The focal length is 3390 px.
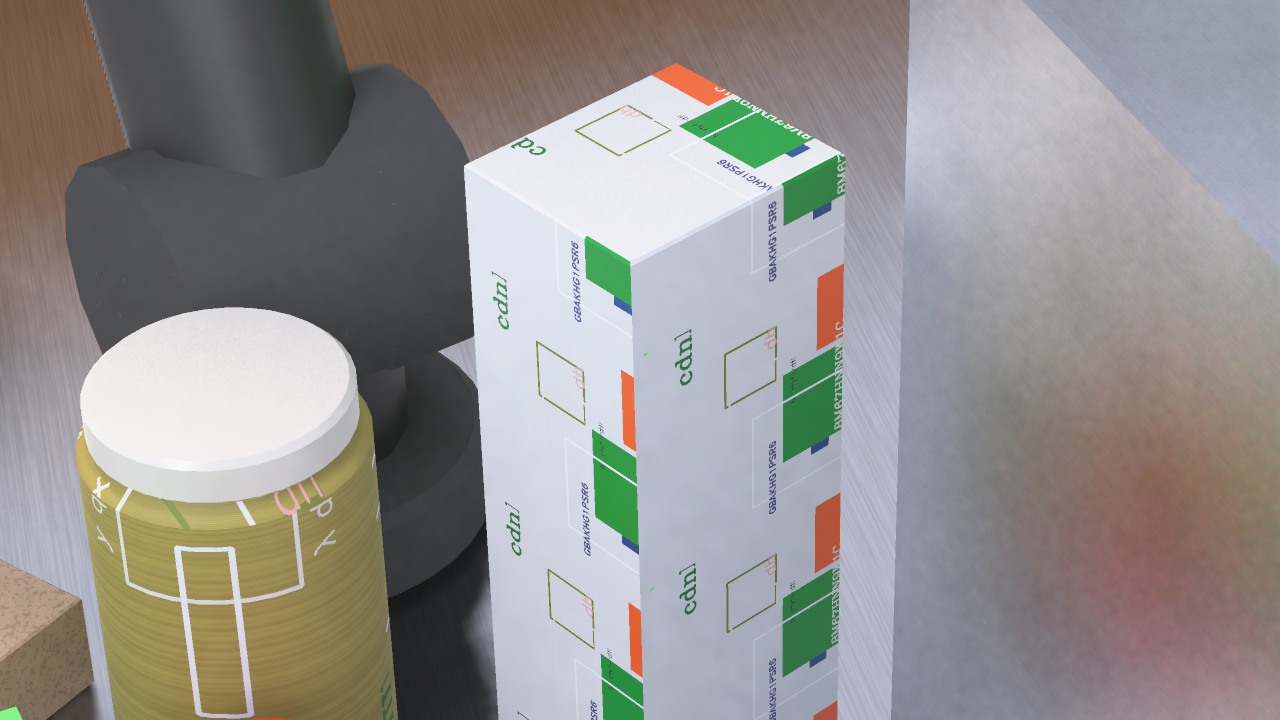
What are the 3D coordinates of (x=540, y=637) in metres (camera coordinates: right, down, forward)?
(-0.029, 0.080, 0.972)

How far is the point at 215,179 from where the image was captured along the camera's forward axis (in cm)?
103.9

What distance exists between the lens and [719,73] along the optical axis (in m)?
1.37

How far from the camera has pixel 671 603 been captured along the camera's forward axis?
93.1cm

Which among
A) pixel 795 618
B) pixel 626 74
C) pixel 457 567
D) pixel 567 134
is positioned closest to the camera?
pixel 567 134

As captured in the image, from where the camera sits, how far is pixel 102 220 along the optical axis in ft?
3.48

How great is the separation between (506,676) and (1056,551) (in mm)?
271

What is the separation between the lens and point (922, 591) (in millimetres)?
855

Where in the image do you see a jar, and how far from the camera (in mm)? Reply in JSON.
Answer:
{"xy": [235, 523], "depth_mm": 950}

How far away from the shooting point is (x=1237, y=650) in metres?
0.69

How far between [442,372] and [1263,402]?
531 mm

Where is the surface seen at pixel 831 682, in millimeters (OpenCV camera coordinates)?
(57, 95, 1003)

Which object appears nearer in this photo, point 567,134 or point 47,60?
point 567,134

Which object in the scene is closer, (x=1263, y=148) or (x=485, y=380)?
(x=1263, y=148)

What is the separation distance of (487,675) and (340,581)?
107mm

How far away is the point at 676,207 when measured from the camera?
0.88 metres

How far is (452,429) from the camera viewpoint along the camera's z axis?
3.680 feet

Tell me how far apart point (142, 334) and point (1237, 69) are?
0.41m
